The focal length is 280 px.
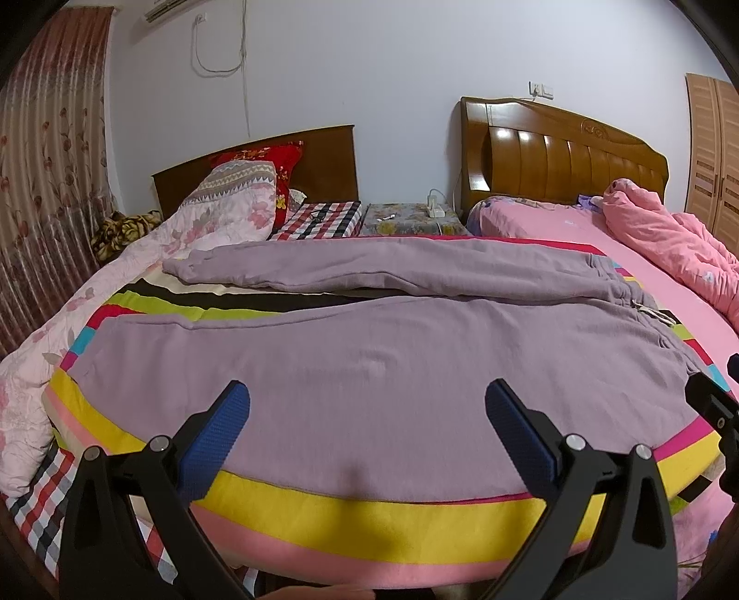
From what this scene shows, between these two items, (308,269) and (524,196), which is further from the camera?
(524,196)

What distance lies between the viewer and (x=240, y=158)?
52.58 inches

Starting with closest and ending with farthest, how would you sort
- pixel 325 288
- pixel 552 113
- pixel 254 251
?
pixel 325 288 < pixel 254 251 < pixel 552 113

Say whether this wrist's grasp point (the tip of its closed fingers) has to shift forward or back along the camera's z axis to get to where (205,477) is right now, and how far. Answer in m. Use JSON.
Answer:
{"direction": "back", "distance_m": 0.064}

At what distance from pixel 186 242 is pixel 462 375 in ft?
4.411

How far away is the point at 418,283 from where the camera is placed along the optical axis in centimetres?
34.5

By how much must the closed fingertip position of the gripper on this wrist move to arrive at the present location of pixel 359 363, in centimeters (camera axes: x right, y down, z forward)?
(-0.7, 1.7, 12.2)

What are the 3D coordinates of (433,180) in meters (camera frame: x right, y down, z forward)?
(0.390, -0.735, 1.541)

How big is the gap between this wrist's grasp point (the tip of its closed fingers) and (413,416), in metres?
0.096

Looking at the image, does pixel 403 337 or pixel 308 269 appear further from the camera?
pixel 308 269

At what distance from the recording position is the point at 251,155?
1338mm

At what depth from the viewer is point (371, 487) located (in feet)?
0.536

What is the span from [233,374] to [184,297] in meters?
0.230

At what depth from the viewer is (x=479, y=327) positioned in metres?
0.275

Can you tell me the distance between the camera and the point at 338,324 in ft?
0.983

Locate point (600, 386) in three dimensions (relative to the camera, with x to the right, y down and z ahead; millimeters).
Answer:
(211, 73, 188)

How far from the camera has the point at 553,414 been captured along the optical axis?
0.576ft

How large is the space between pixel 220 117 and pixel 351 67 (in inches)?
34.63

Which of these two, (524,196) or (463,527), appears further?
(524,196)

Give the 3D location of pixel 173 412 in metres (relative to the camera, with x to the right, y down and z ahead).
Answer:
(-0.186, 0.103, 0.216)

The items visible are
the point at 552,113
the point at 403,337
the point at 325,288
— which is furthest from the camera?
the point at 552,113

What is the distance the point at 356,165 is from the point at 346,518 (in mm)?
1675

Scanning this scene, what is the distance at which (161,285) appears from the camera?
1.399 ft

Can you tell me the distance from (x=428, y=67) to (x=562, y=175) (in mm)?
992

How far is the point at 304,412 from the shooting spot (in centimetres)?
21.6

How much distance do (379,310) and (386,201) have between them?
4.806ft

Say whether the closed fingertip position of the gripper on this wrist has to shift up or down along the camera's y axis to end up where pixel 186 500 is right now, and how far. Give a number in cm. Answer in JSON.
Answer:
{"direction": "down", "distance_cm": 1.9}
